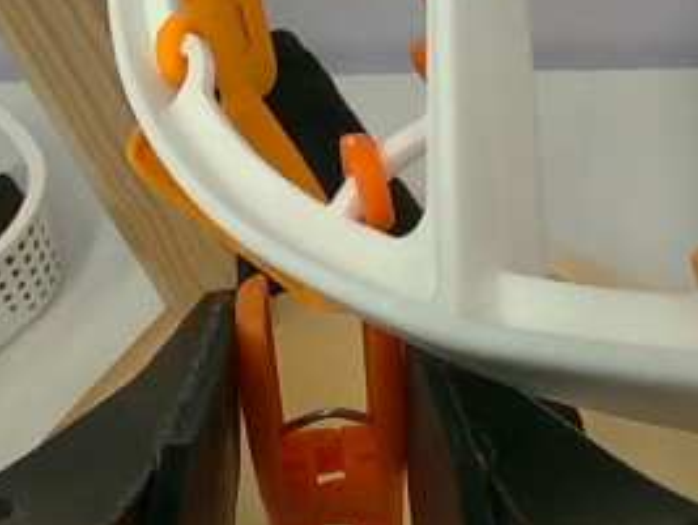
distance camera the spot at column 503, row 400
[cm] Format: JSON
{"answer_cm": 10}
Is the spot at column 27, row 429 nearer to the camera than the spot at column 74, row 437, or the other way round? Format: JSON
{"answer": "spot at column 74, row 437"}
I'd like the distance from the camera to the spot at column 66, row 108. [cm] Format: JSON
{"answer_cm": 44}
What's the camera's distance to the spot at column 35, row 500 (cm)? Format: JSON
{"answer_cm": 8}
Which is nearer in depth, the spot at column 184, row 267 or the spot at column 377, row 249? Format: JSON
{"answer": "spot at column 377, row 249"}
